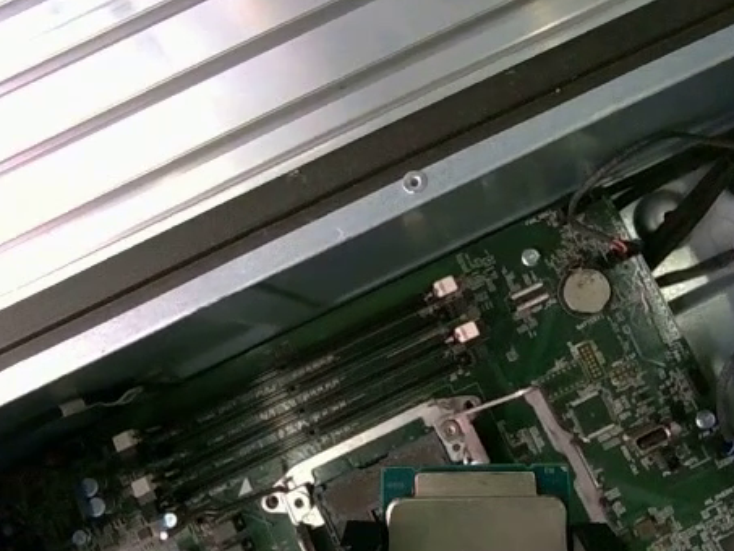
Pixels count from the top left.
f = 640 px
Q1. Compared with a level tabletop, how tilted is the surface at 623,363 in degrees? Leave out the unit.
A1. 1

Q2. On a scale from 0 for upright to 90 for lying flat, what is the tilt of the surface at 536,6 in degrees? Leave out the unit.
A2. 90

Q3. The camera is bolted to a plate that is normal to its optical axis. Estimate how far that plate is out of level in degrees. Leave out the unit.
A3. 11

